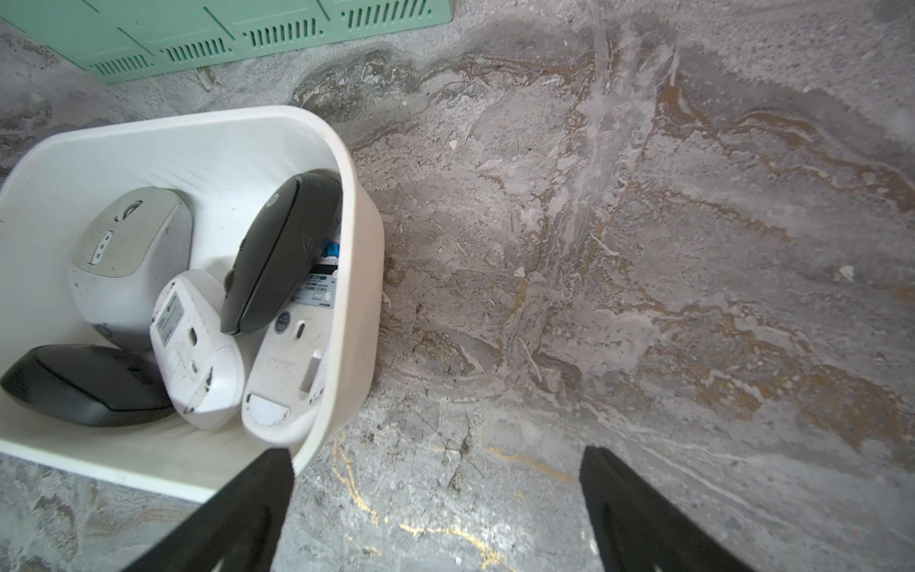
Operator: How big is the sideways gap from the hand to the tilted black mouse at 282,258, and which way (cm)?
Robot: Left 7.9 centimeters
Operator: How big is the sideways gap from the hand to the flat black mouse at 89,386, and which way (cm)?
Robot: Left 18.9 centimeters
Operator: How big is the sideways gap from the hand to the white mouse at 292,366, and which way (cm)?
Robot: Left 7.5 centimeters
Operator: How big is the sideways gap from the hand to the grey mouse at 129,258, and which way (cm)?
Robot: Left 20.1 centimeters
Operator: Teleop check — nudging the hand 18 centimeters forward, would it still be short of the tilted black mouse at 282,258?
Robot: No
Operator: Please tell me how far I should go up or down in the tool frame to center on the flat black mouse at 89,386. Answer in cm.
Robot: Down 3.6 centimeters
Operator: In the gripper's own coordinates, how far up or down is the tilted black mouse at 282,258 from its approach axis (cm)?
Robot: Up 2.7 centimeters
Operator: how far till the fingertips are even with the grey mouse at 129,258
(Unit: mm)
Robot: About 126 millimeters
